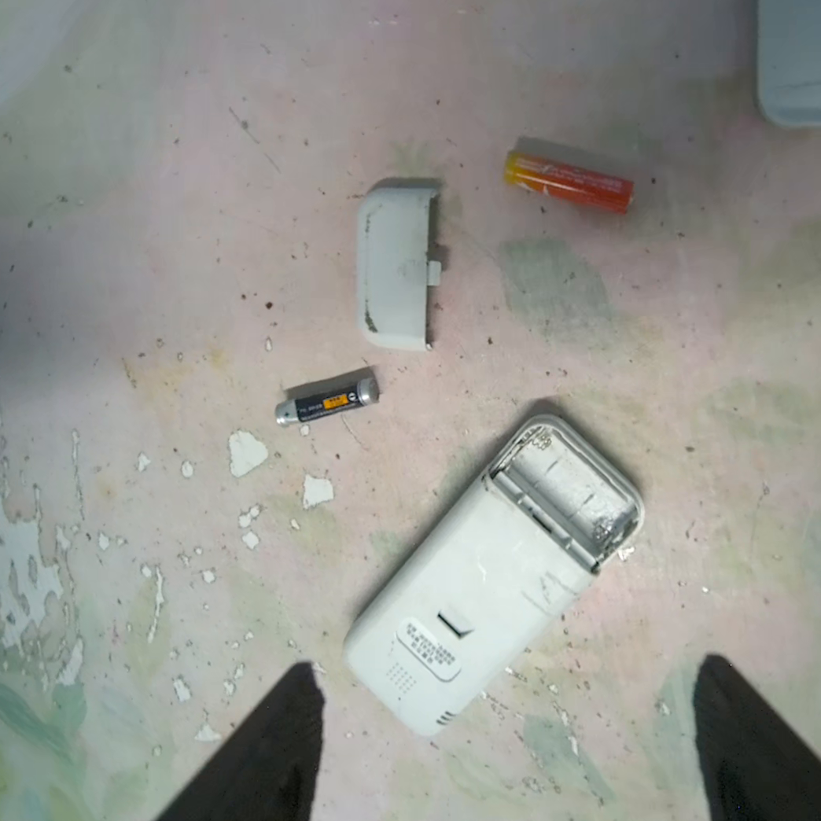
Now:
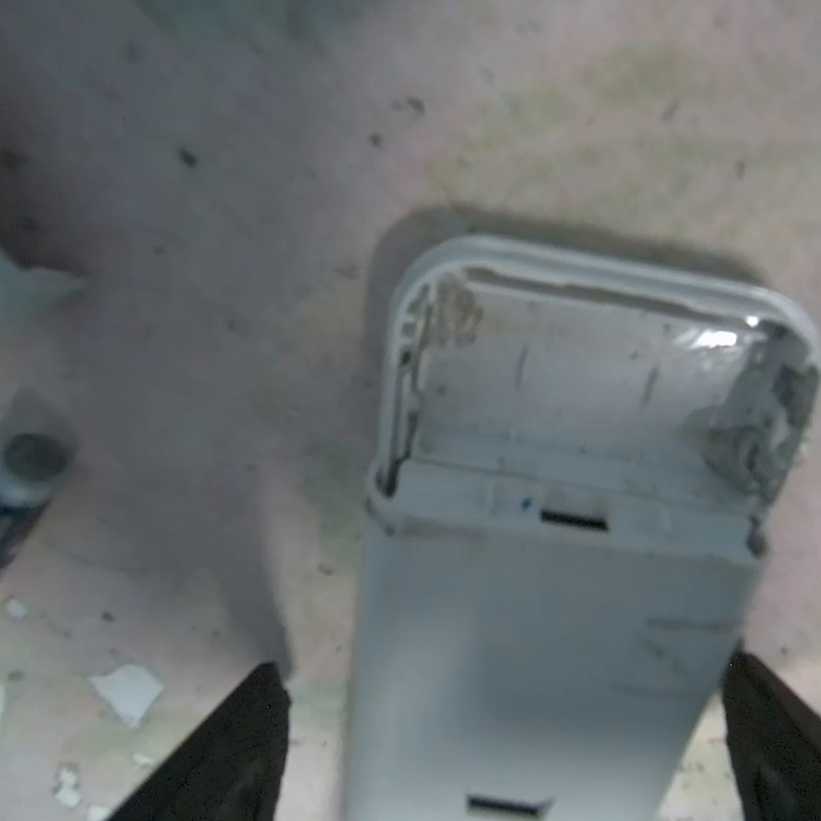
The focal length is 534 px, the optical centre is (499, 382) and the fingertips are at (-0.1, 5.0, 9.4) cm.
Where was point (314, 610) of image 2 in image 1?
[418, 505]
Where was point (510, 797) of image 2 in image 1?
[454, 623]
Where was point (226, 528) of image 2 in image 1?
[410, 453]
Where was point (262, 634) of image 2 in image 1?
[391, 502]
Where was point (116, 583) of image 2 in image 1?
[353, 446]
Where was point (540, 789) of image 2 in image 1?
[470, 624]
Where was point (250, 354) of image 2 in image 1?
[465, 404]
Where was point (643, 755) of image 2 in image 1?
[516, 631]
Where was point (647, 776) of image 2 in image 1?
[512, 640]
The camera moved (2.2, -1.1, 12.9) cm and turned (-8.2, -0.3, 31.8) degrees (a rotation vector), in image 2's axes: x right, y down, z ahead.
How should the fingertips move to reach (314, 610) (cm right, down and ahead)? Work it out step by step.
Match in image 1: (418, 505)
Lens distortion: small
With the camera's turn undone = (418, 505) rotated by (8.2, 0.3, -31.8) degrees = (477, 453)
Disparity in x = 477 − 314 = 163 px
Pixels from centre = 477 − 499 = -22 px
Depth = (focal length × move right − pixels from centre × move ahead) ÷ disparity = (534 × 2.2 − (-22) × 12.9) ÷ 163 = (1174.8 − (-283.8)) ÷ 163 = 1458.6 ÷ 163 = 8.9 cm
Right of the camera ≈ -3.1 cm
Down from the camera ≈ 3.6 cm
From the fingertips = (right, down, depth) − fingertips = (-3.1, 3.6, 8.9) − (-0.1, 5.0, 9.4) = (-3.0, -1.4, -0.5) cm
Between the fingers? maybe
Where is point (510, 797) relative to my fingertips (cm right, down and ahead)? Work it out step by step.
Match in image 1: (454, 623)
Lens distortion: small
With the camera's turn undone = (454, 623) rotated by (8.2, 0.3, -31.8) degrees = (566, 527)
Disparity in y = 527 − 797 = -270 px
Pixels from centre = 527 − 382 = 145 px
Depth = (focal length × move down − pixels from centre × move ahead) ÷ disparity = (534 × (-1.1) − 145 × 12.9) ÷ (-270) = (-587.4 − 1870.5) ÷ (-270) = -2457.9 ÷ (-270) = 9.1 cm
Right of the camera ≈ 0.2 cm
Down from the camera ≈ 6.6 cm
From the fingertips = (right, down, depth) − fingertips = (0.2, 6.6, 9.1) − (-0.1, 5.0, 9.4) = (0.3, 1.6, -0.3) cm
Between the fingers? maybe
